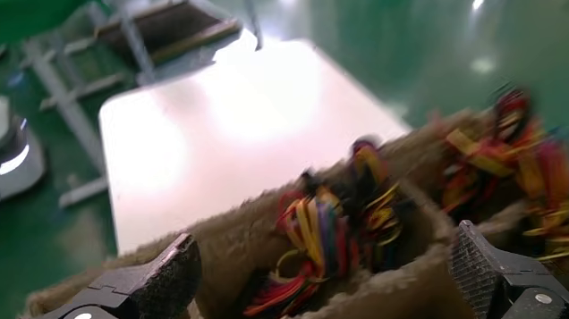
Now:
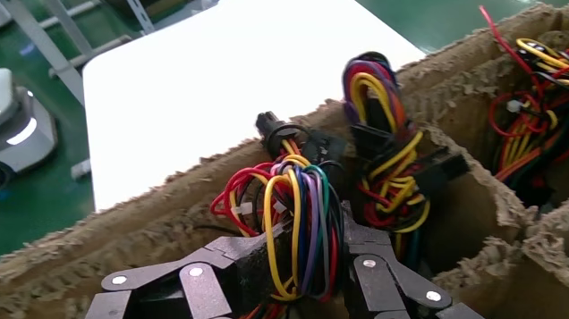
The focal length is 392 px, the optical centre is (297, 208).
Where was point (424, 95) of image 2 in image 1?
[398, 159]
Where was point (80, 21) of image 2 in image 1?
[74, 59]
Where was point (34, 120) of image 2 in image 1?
[26, 149]
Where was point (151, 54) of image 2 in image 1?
[162, 101]
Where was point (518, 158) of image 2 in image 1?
[453, 201]
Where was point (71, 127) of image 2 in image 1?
[60, 158]
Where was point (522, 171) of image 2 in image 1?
[455, 209]
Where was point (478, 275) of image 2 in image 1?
[426, 264]
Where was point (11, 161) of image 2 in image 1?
out of view
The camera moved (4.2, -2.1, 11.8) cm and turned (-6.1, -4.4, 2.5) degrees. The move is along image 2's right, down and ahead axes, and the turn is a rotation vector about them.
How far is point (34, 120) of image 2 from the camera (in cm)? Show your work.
In image 1: (26, 149)
Lens distortion: small
Without the rotation = (26, 149) rotated by (6.1, 4.4, -2.5) degrees = (60, 120)
Shift in x = 60 − 34 = 26 px
Pixels from centre = 60 − 297 = -237 px
Depth = (focal length × move right − pixels from centre × move ahead) ÷ shift = (392 × 4.2 − (-237) × 11.8) ÷ 26 = (1646.4 − (-2796.6)) ÷ 26 = 4443 ÷ 26 = 170.9 cm
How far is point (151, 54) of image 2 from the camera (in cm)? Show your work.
In image 1: (162, 101)
Lens distortion: small
Without the rotation = (162, 101) rotated by (6.1, 4.4, -2.5) degrees = (185, 63)
Shift in x = 185 − 151 = 34 px
Pixels from centre = 185 − 297 = -112 px
Depth = (focal length × move right − pixels from centre × move ahead) ÷ shift = (392 × 4.2 − (-112) × 11.8) ÷ 34 = (1646.4 − (-1321.6)) ÷ 34 = 2968 ÷ 34 = 87.3 cm
